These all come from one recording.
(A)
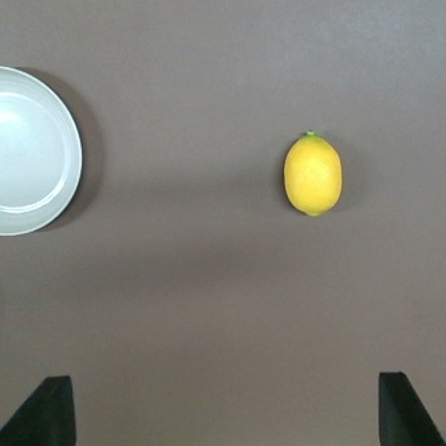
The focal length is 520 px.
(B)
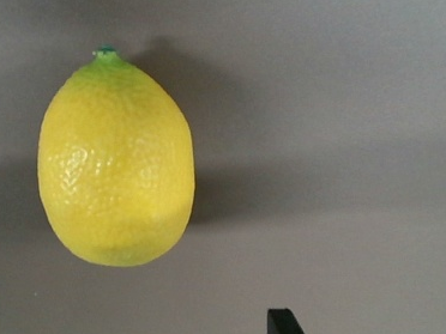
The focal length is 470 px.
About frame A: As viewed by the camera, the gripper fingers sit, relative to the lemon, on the left.
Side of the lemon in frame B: left.
